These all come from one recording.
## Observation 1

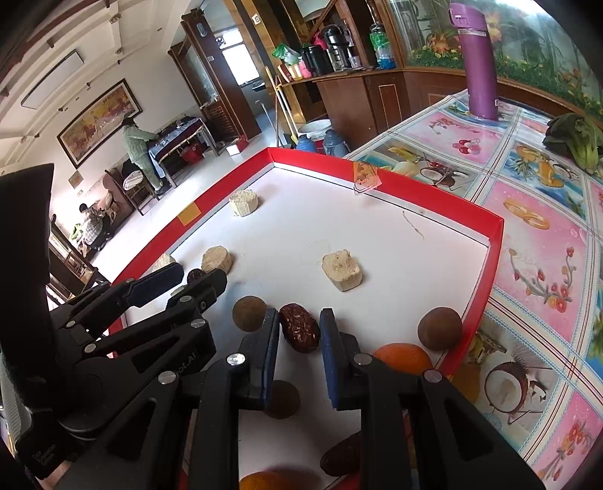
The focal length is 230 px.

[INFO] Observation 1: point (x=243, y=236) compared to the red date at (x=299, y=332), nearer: The red date at (x=299, y=332)
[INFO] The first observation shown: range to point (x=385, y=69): 937 mm
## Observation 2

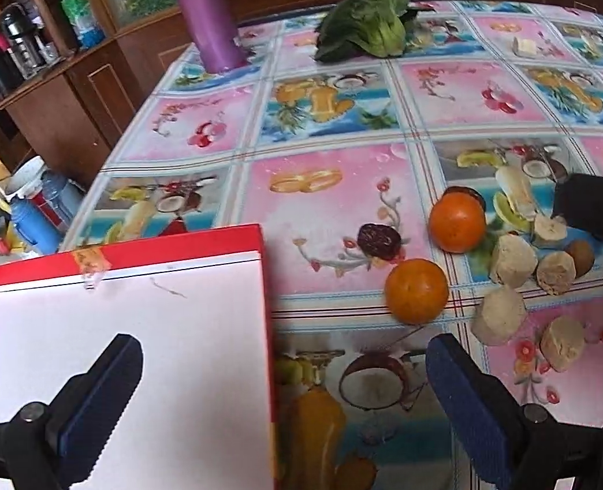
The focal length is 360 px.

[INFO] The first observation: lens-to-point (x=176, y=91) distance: 3324 mm
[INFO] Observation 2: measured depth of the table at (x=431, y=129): 268 mm
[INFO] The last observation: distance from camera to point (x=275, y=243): 229 mm
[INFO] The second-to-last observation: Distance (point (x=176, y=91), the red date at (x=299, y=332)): 5254 mm
